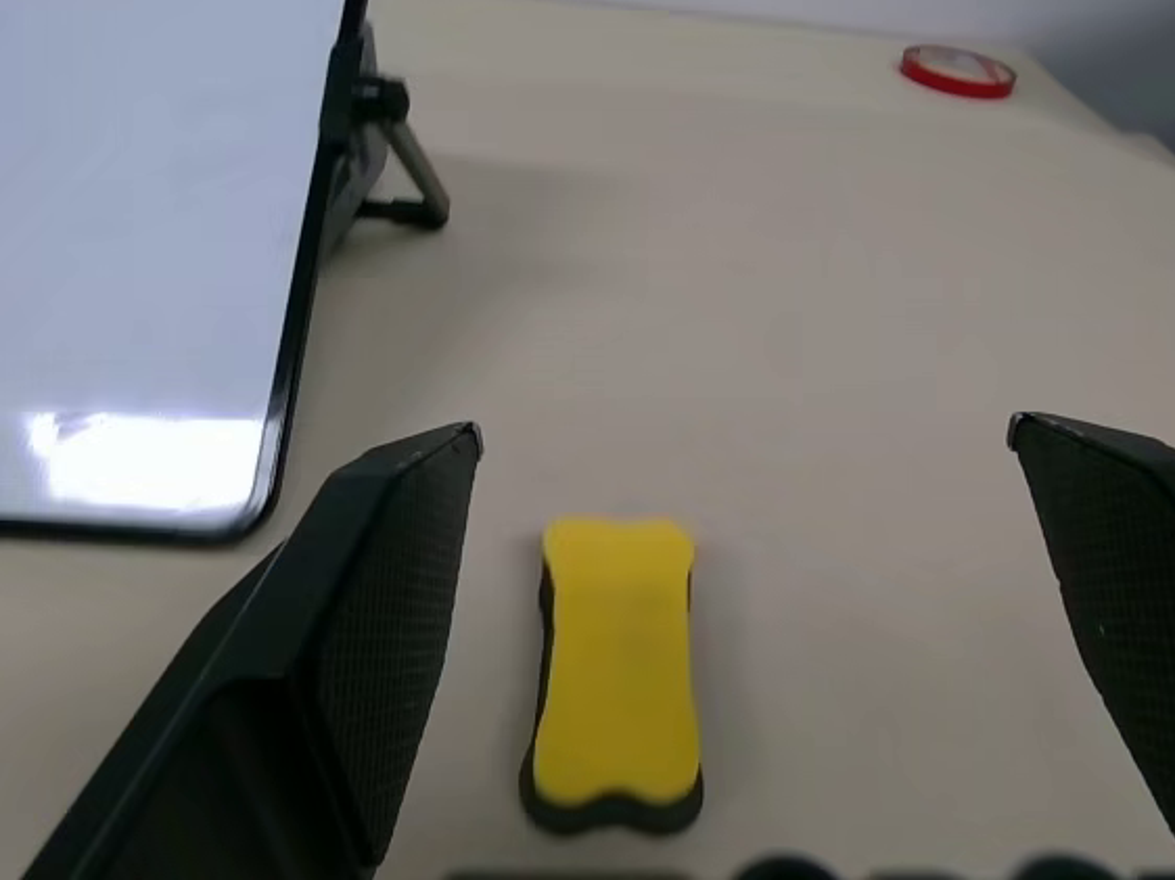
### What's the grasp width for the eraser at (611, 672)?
0.031 meters

